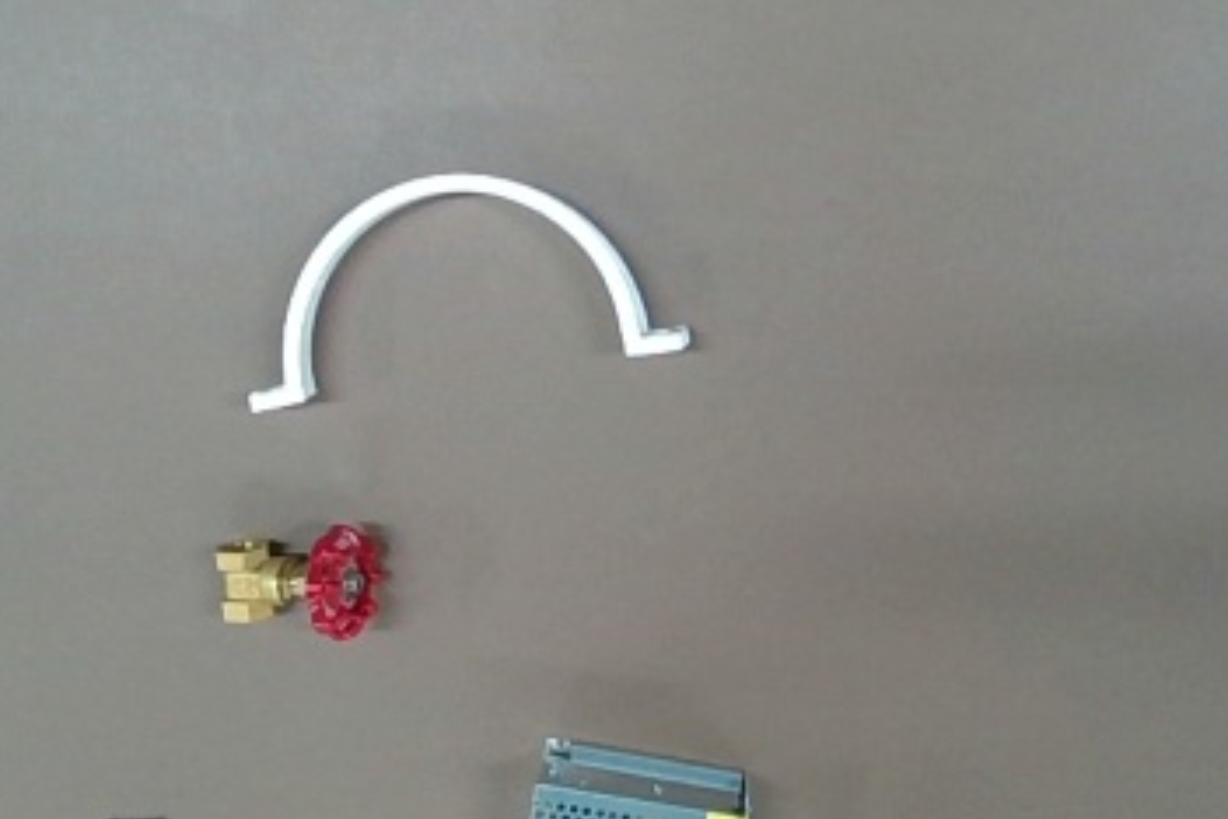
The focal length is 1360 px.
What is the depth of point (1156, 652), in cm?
63.6
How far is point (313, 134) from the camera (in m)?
0.617
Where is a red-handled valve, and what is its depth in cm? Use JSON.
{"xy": [264, 575], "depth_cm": 62.5}
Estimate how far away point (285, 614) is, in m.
0.651
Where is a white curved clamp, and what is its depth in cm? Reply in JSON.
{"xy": [641, 341], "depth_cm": 59.9}
